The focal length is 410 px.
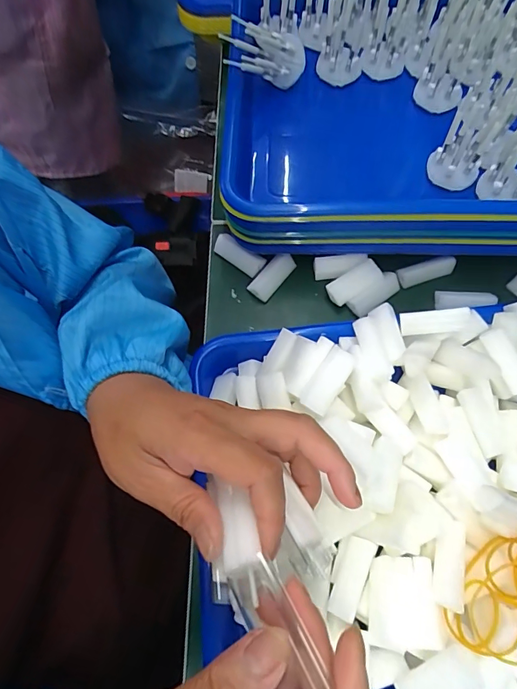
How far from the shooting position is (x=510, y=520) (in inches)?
9.01

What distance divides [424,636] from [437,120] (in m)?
0.383

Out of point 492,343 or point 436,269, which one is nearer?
point 492,343

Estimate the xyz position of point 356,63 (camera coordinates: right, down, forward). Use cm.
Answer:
(8.4, -24.2, 35.1)

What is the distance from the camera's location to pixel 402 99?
0.357m

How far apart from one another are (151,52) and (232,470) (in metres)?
0.868

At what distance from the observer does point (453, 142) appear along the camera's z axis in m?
0.310

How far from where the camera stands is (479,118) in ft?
1.096

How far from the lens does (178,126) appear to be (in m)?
0.798

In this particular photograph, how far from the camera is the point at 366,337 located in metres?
0.293

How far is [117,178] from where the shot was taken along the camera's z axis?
102.0 cm

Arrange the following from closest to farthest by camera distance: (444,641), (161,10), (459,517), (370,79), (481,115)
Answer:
(444,641)
(459,517)
(481,115)
(370,79)
(161,10)

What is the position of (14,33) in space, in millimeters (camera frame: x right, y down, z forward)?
(-284, -362, 474)

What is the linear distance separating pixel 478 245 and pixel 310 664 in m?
0.300

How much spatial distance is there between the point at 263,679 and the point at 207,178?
884mm

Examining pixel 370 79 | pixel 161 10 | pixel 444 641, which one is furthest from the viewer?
pixel 161 10

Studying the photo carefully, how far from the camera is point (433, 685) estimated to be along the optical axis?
0.733 feet

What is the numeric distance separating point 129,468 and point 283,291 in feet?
0.680

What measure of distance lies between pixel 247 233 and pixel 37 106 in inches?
17.65

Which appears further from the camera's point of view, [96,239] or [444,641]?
[96,239]

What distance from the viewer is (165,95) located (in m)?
0.832

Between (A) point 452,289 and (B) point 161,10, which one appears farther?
(B) point 161,10

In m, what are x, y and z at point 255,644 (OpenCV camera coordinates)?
(-0.001, 0.110, 0.153)
